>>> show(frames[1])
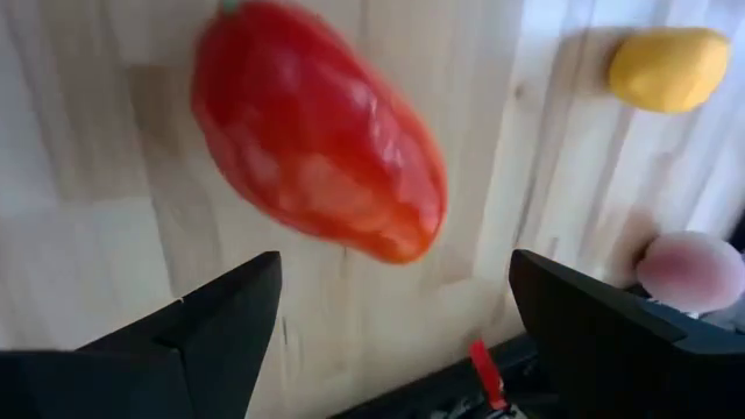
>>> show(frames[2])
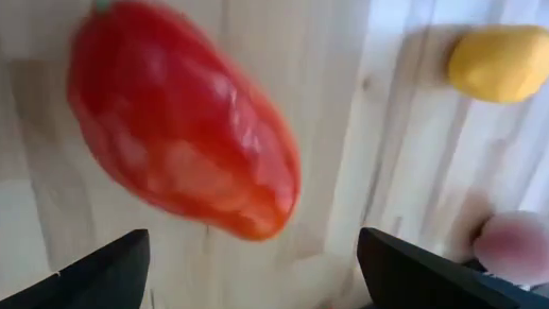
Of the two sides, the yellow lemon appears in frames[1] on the right.
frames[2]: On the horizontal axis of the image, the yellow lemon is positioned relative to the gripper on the right.
